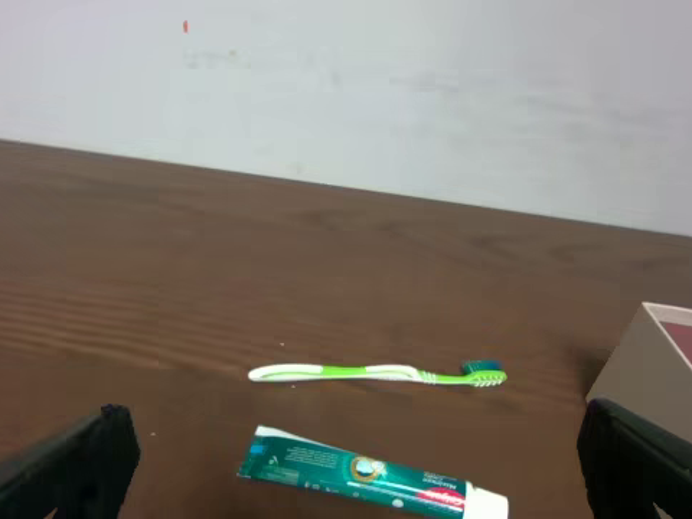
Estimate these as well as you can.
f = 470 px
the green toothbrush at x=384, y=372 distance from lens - 34 cm
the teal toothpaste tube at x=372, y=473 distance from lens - 25 cm
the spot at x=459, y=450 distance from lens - 29 cm
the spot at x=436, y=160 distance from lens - 59 cm
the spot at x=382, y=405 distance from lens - 31 cm
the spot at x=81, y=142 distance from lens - 59 cm
